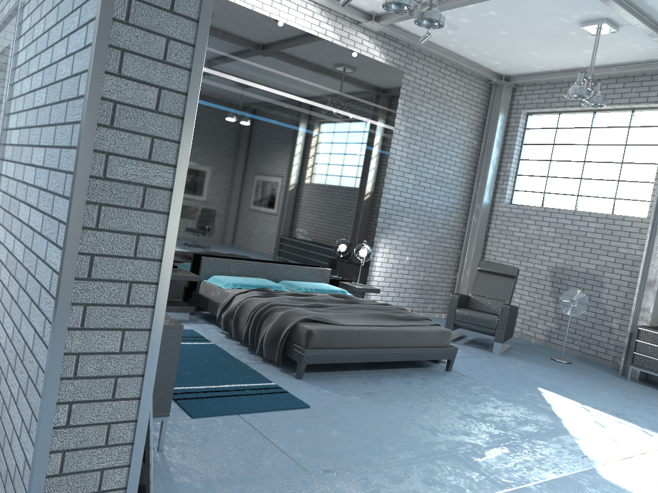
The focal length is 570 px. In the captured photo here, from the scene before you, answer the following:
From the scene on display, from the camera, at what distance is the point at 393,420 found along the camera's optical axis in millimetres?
4070

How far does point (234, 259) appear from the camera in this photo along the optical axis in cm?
678

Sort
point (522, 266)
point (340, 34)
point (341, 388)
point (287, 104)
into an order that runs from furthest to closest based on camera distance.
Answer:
1. point (522, 266)
2. point (340, 34)
3. point (287, 104)
4. point (341, 388)

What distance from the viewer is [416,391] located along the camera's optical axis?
489cm

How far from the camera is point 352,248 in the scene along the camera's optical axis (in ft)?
25.7

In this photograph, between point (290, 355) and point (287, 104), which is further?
point (287, 104)

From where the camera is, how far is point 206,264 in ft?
21.0

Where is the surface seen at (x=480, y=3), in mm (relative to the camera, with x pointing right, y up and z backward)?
(1714, 2743, -6427)

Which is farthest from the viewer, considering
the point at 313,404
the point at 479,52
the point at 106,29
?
the point at 479,52

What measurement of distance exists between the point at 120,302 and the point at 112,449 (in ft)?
1.49

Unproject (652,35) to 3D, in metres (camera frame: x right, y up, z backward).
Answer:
(3.52, 2.30, -6.20)

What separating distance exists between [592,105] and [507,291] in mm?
2554

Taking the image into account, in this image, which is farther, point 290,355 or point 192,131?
point 290,355

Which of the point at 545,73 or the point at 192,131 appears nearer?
the point at 192,131

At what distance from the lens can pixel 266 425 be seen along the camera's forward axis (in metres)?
3.58

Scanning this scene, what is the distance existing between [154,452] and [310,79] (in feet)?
17.0

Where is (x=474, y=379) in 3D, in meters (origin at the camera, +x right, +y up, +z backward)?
(1.44, -1.32, -5.64)

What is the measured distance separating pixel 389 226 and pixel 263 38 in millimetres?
3226

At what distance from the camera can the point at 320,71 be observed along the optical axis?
7.10 m

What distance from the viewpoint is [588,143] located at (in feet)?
27.2

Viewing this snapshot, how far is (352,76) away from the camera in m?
7.40

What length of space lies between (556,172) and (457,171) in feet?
4.86

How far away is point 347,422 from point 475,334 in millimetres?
4873
